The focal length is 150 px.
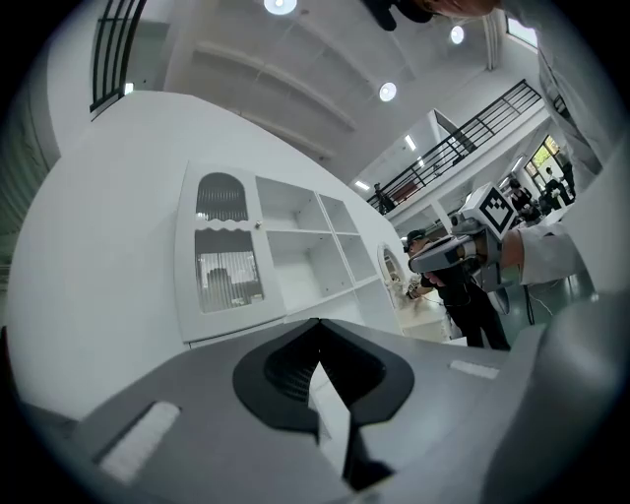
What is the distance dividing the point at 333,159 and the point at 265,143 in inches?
182.35

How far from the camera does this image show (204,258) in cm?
36.2

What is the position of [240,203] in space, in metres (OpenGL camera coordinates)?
(-0.289, 0.181, -0.516)

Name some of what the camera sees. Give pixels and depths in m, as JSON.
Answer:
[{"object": "door", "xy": [227, 252], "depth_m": 0.414}]

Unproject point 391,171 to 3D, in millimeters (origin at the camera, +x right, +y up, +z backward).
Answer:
(3058, 3249, -5330)

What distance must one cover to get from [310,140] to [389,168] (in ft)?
10.730

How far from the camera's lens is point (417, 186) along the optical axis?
149.17 inches

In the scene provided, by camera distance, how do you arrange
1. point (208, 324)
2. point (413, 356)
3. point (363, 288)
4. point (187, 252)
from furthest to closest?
point (363, 288) > point (187, 252) > point (208, 324) > point (413, 356)

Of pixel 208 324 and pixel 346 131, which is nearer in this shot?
pixel 208 324

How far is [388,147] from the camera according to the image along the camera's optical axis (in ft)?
13.191

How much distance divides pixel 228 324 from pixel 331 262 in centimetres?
58.6

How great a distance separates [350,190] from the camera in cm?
206.8

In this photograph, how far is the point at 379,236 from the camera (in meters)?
1.901

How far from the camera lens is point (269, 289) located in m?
0.441

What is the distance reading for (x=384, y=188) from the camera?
4.231 metres

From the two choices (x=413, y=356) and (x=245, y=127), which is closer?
(x=413, y=356)

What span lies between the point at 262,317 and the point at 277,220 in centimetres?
65.1

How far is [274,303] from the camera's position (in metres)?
0.429
